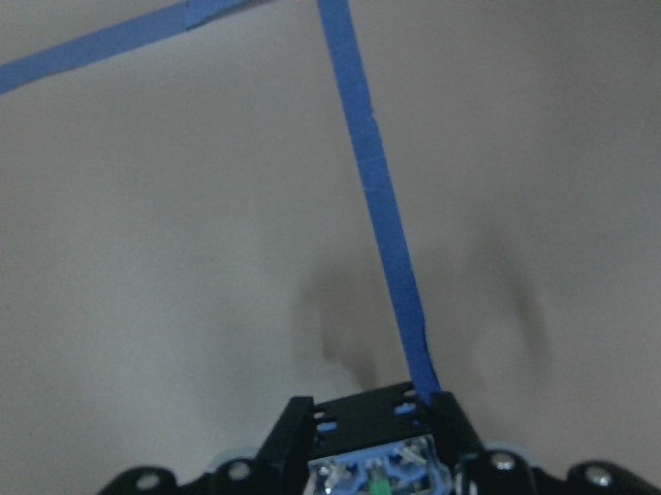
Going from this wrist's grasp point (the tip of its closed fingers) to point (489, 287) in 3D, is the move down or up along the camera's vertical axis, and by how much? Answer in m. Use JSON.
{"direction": "up", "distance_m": 0.045}

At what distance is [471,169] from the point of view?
0.531ft

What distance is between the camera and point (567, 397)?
16.8 cm

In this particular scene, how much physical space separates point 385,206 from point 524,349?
7.0 cm

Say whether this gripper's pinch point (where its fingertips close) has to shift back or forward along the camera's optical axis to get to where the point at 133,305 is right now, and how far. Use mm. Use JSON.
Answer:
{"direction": "forward", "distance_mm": 20}

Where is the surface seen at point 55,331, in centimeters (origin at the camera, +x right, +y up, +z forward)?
(-10.7, -3.2, 18.5)

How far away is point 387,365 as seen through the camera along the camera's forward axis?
173 mm

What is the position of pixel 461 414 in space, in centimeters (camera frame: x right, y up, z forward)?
(3.8, -4.8, 14.0)

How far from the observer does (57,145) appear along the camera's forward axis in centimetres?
17.5

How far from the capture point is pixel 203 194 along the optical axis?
0.172 m

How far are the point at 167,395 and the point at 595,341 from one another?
0.157 meters

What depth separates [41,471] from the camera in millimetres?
194

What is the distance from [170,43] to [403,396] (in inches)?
5.60

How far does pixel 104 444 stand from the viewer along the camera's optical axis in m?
0.189

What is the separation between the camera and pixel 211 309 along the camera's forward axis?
0.178 m

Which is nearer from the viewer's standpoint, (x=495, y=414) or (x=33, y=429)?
(x=495, y=414)

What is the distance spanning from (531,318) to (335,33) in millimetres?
118

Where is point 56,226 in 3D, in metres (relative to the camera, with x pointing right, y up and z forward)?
(-0.103, 0.009, 0.180)

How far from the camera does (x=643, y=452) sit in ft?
0.552

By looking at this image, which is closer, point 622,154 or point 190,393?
point 622,154

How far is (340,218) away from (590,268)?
86 mm

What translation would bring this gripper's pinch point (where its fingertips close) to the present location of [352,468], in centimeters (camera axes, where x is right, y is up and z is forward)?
(-0.6, -0.4, -2.6)

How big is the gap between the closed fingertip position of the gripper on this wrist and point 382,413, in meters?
0.019

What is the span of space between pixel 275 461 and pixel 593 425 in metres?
0.120

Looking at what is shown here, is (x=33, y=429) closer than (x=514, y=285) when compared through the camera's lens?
No
